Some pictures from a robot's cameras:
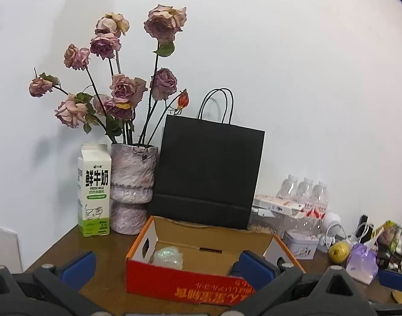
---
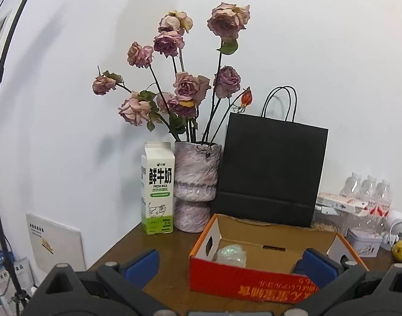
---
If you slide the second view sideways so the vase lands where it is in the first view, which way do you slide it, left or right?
left
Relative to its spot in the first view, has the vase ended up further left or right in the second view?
right
